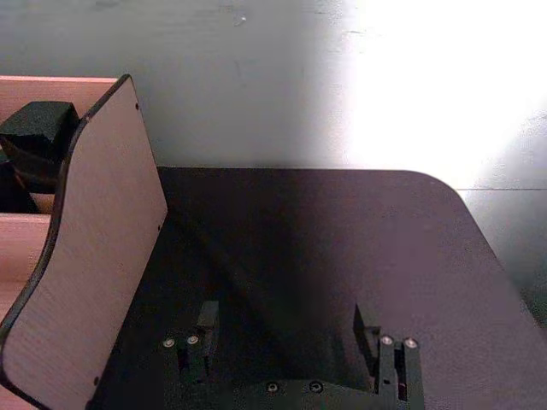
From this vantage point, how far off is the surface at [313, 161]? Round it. I'd estimate 0.40 meters.
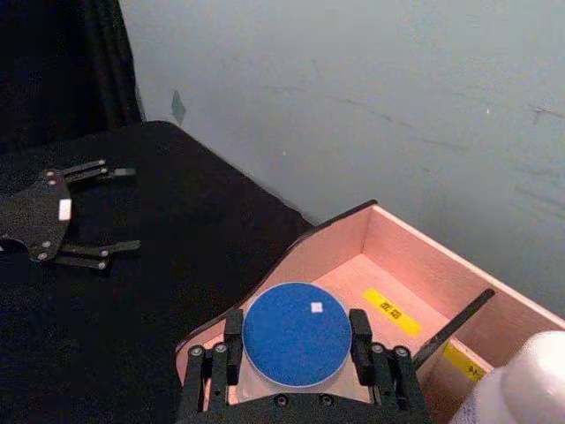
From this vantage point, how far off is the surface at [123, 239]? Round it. I'd estimate 0.46 meters.
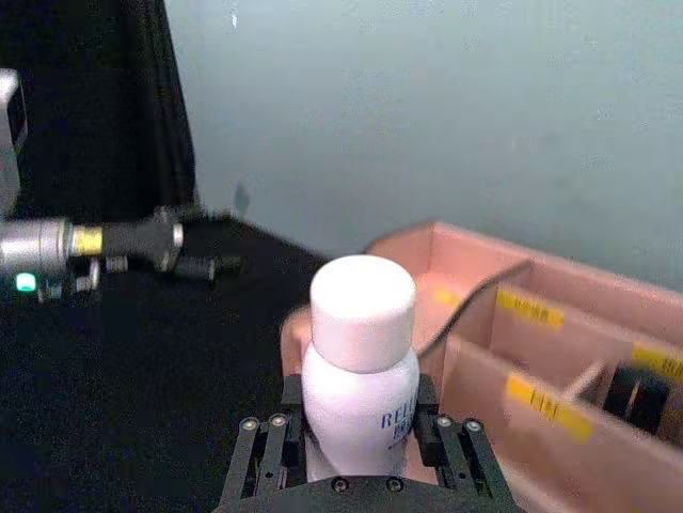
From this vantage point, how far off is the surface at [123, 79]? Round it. I'd estimate 0.88 meters.
